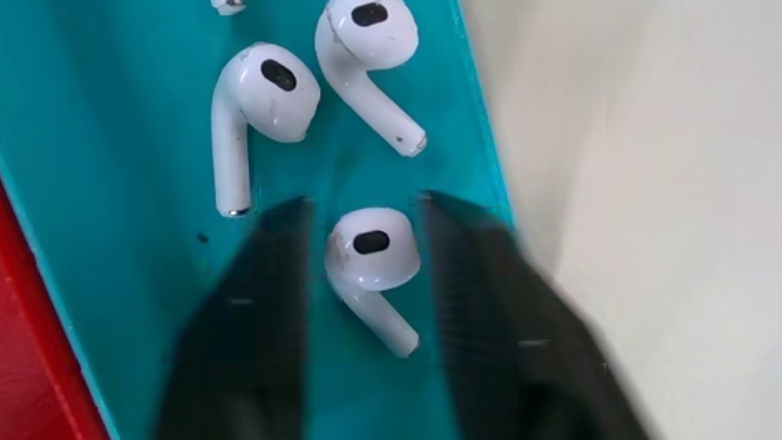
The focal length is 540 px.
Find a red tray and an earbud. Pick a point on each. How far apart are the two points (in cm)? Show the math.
Red tray: at (2, 420), depth ≈ 11.4 cm
Earbud: at (371, 257), depth ≈ 10.5 cm
Offset across the image ≈ 8.7 cm
Depth offset = 11.4 - 10.5 = 0.9 cm
Straight-line distance = √(offset across the image² + depth offset²) = √(8.7² + 0.9²) = 8.7 cm
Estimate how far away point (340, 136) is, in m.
0.109
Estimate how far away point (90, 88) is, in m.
0.103
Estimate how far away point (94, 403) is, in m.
0.082
